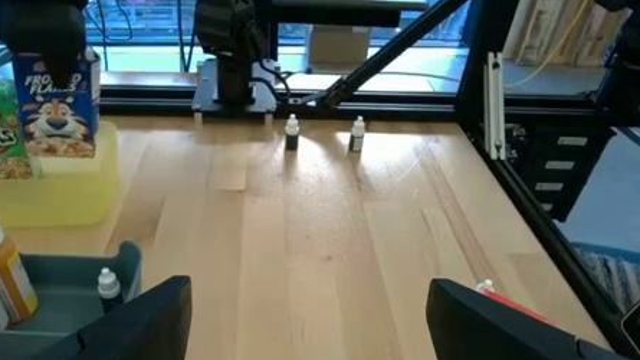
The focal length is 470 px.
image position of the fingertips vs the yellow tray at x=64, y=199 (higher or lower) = lower
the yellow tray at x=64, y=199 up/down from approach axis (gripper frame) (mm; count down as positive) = 96
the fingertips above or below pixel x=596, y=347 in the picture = above
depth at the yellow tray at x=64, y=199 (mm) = 493
